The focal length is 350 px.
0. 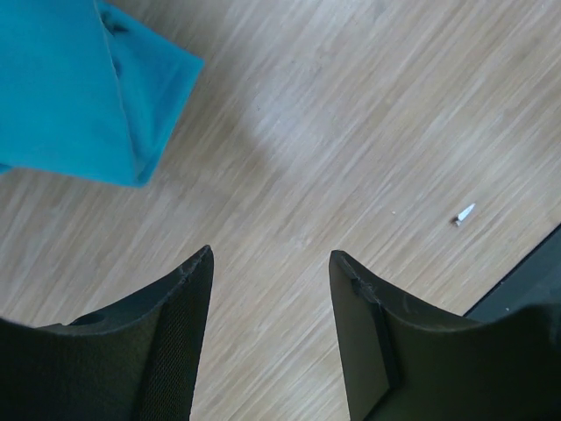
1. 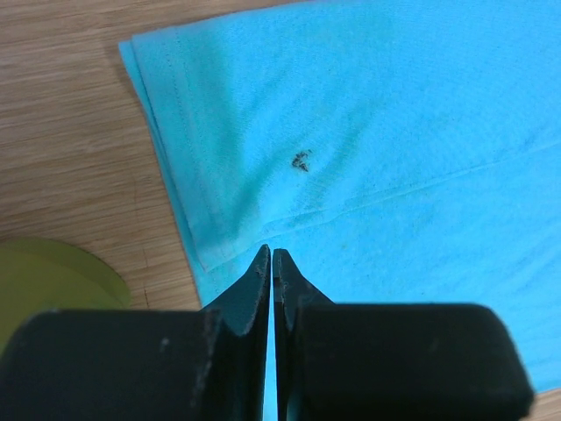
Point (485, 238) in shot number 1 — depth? 23.0cm
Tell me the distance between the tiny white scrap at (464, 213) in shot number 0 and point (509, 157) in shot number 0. 4.8cm
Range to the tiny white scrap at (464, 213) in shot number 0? 25.4cm
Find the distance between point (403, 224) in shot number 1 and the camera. 21.4cm
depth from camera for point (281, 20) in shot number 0 16.3cm
